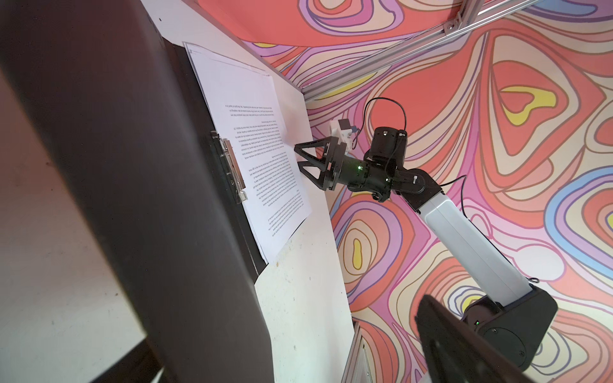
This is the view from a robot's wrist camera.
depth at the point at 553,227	19.9 inches.
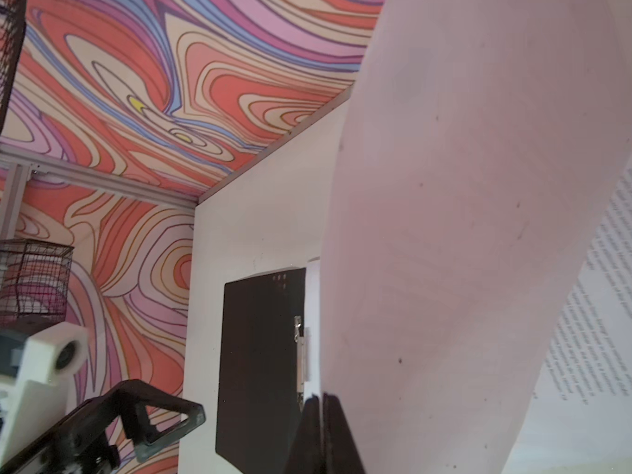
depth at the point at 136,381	11.9 inches.
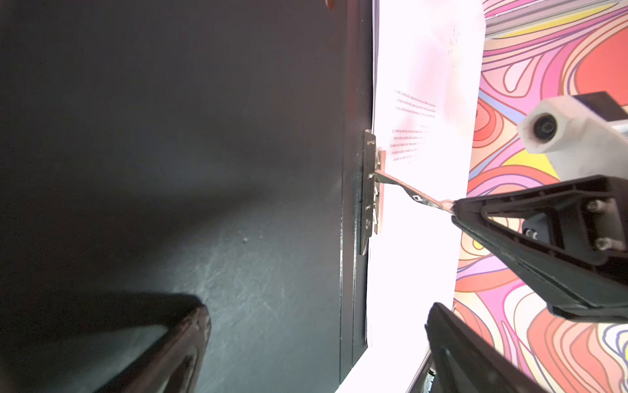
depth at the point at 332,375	7.2 inches.
